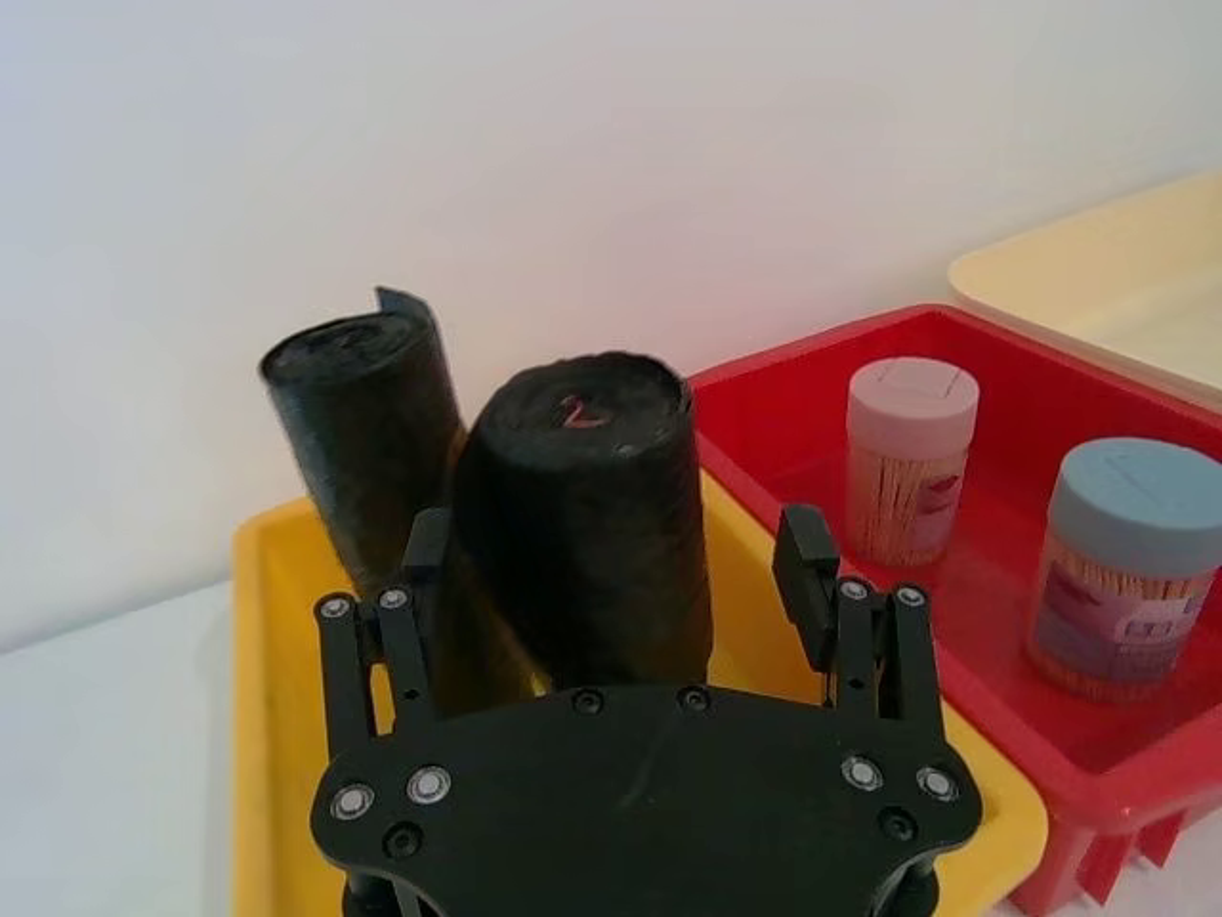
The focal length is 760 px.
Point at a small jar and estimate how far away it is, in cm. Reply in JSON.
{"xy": [909, 421], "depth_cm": 29.4}
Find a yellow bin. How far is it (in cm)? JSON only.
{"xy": [287, 564], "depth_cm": 29.7}
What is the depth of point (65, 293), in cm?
28.5
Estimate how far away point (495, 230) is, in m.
0.342
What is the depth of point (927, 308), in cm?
40.9
